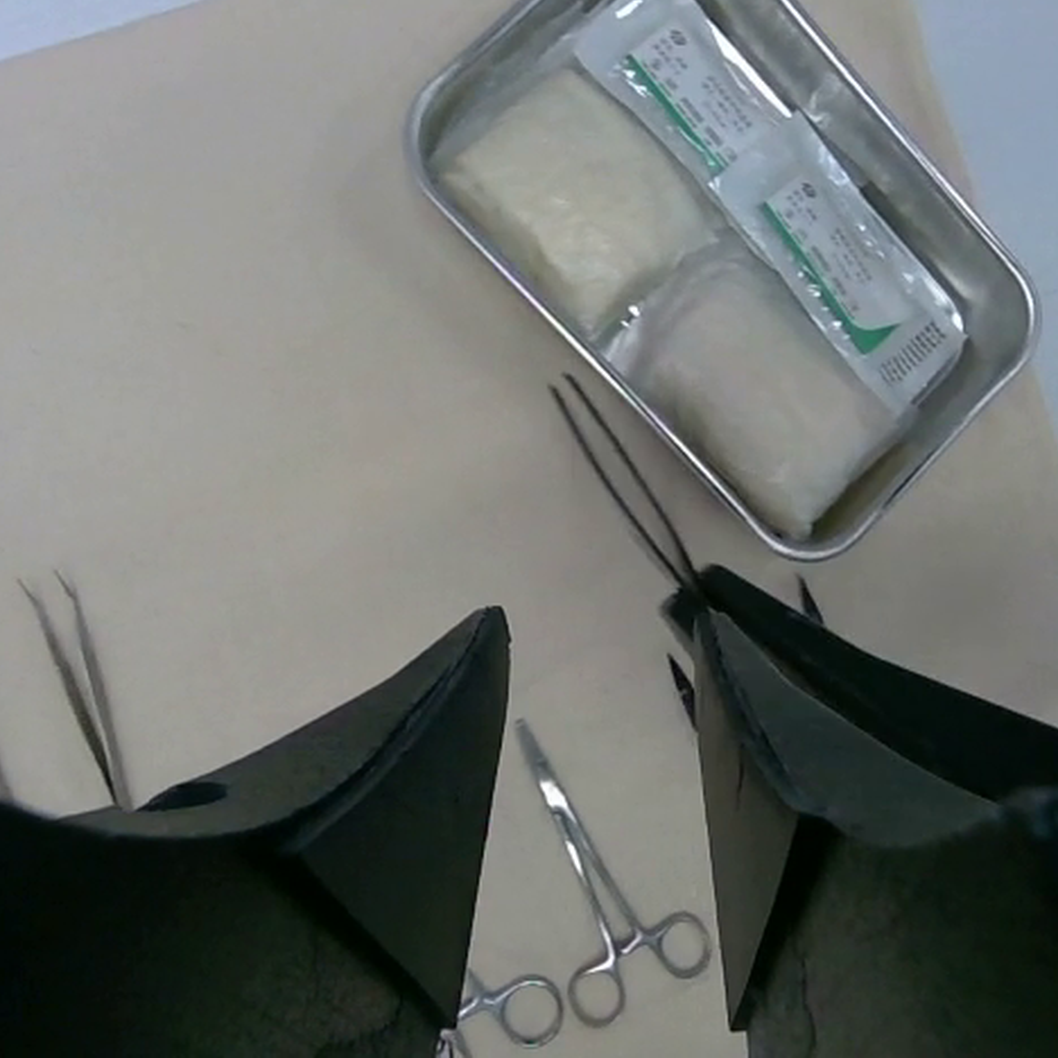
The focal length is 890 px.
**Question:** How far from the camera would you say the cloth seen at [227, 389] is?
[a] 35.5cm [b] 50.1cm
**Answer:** [a] 35.5cm

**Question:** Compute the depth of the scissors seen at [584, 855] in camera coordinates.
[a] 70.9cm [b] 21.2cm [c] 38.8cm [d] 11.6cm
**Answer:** [c] 38.8cm

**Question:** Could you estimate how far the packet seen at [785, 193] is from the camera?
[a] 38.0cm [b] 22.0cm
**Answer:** [a] 38.0cm

